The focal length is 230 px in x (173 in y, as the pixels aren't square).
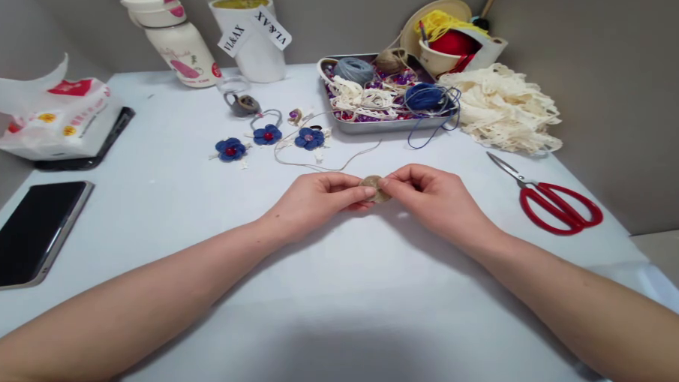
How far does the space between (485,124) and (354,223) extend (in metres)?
0.292

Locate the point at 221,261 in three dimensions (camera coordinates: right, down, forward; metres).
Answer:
(-0.103, 0.081, 0.211)

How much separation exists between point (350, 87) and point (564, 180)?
36.8cm

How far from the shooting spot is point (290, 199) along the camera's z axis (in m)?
0.232

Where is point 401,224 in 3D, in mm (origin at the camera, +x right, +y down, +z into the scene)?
(77, 54, 296)

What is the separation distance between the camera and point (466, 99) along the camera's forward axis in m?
0.380

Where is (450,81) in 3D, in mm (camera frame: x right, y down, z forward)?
(201, -263, 402)

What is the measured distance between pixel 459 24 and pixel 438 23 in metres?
0.038

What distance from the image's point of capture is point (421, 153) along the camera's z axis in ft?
1.193

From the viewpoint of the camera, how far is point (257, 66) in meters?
0.429

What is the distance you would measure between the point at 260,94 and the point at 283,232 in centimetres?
38.3

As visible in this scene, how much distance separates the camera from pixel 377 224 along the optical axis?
0.296 metres

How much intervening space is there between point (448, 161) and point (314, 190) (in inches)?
9.12

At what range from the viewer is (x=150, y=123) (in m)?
0.387

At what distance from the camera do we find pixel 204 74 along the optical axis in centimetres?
41.3

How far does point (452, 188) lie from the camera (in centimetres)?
22.8

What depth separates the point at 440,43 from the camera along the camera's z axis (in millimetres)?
416

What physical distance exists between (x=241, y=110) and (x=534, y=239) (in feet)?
1.633
